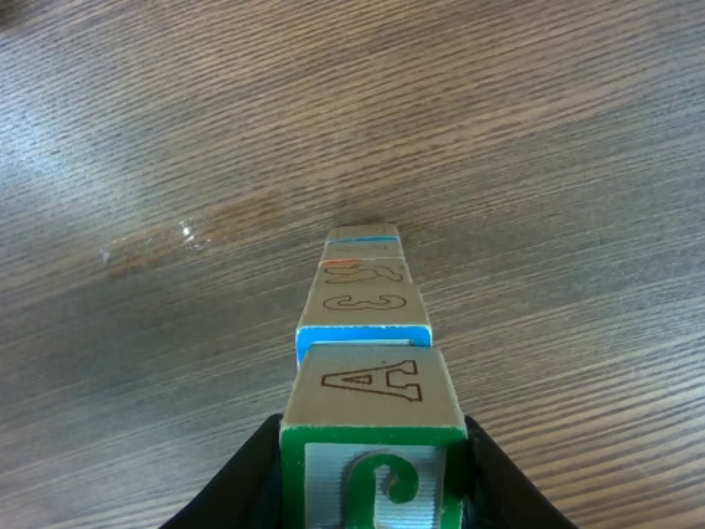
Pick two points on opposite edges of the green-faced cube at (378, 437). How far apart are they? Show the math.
Real size ≈ 3.0 cm
Edge pixels: (281, 437), (466, 437)
Size in the image = 466 - 281 = 185 px
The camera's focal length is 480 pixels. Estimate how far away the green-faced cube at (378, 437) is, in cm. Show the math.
Distance from the camera = focal length × real size / size in the image = 480 × 3.0 / 185 = 7.8 cm
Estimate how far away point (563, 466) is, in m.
0.253
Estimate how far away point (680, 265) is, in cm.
22.5
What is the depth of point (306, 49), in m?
0.200
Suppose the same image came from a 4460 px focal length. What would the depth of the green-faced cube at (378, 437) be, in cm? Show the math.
Distance from the camera = focal length × real size / size in the image = 4460 × 3.0 / 185 = 72.3 cm
